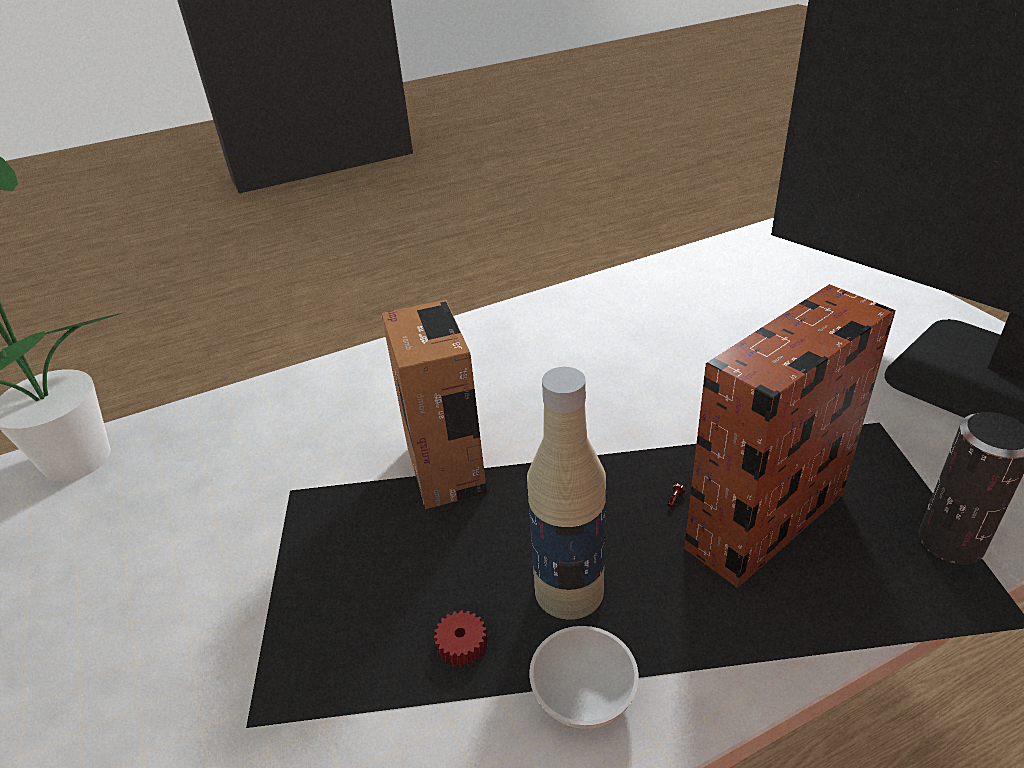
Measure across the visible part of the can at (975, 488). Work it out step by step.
Physical size: about 13.7 cm
Opposite edges: (947, 561), (1005, 415)
Size in pixels = sqrt((1005 - 947)^2 + (561 - 415)^2) = 157 px
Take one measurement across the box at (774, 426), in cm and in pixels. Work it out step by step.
Physical size: about 25.1 cm
Opposite edges: (730, 581), (813, 294)
Size in pixels = sqrt((813 - 730)^2 + (581 - 294)^2) = 299 px
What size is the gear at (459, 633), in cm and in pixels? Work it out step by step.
Physical size: about 4.1 cm
Opposite edges: (456, 613), (465, 664)
Size in pixels = sqrt((465 - 456)^2 + (664 - 613)^2) = 52 px
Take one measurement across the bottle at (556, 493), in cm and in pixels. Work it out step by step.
Physical size: about 5.7 cm
Opposite edges: (528, 493), (605, 493)
Size in pixels = 605 - 528 = 77 px
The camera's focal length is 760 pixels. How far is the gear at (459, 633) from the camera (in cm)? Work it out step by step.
Distance = focal length * physical size / size in pixels = 760 * 4.1 / 52 = 59.9 cm
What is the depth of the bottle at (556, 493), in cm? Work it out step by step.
Distance = focal length * physical size / size in pixels = 760 * 5.7 / 77 = 56.3 cm
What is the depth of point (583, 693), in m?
0.580
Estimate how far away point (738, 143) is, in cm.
370.3
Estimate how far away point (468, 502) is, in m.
0.751
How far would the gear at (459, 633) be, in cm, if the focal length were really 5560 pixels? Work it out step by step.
Distance = focal length * physical size / size in pixels = 5560 * 4.1 / 52 = 438.4 cm
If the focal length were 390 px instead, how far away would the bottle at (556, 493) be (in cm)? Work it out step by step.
Distance = focal length * physical size / size in pixels = 390 * 5.7 / 77 = 28.9 cm
